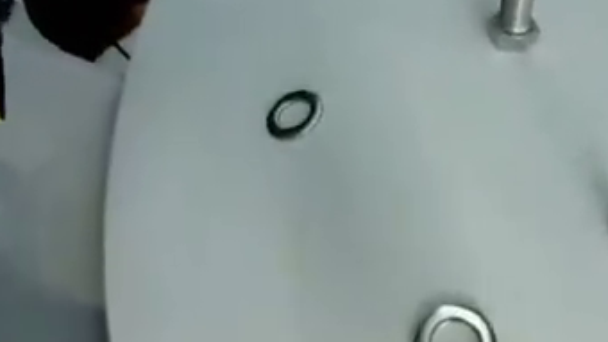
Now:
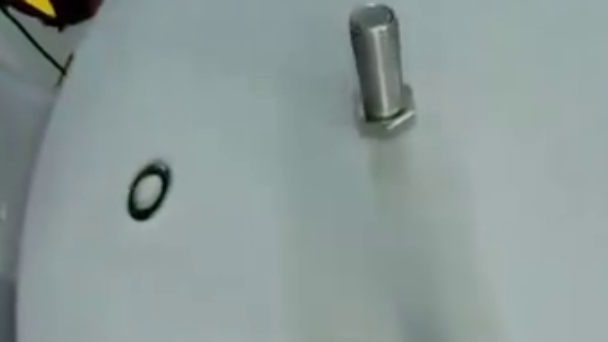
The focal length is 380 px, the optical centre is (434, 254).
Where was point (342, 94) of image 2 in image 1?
[466, 27]
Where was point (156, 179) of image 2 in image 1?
[297, 106]
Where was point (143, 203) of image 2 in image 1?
[287, 126]
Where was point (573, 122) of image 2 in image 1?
out of view
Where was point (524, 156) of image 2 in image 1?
out of view
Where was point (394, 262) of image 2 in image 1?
[557, 134]
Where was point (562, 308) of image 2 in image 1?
out of view
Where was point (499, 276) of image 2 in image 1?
out of view
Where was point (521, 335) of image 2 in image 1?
out of view
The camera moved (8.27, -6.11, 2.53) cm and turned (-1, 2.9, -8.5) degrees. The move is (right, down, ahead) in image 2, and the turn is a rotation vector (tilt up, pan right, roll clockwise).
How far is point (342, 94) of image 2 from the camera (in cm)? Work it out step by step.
Match in image 1: (466, 27)
Lens distortion: too large to triangulate
Estimated depth ≈ 19.0 cm
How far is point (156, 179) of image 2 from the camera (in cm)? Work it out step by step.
Match in image 1: (297, 106)
Lens distortion: too large to triangulate
Estimated depth ≈ 17.3 cm
